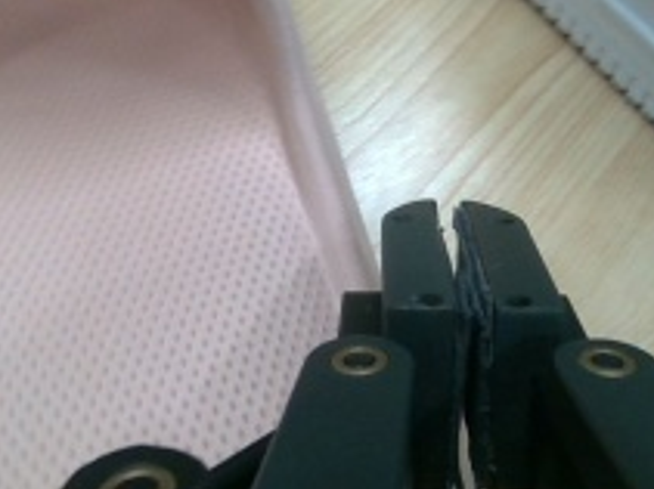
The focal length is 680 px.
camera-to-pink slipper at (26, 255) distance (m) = 0.140
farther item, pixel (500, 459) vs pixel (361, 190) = pixel (361, 190)
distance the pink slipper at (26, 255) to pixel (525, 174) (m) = 0.107
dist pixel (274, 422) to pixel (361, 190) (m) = 0.058
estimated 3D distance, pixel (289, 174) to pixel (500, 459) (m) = 0.085
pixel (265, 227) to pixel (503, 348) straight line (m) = 0.072
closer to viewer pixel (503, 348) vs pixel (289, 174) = pixel (503, 348)
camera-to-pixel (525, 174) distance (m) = 0.152
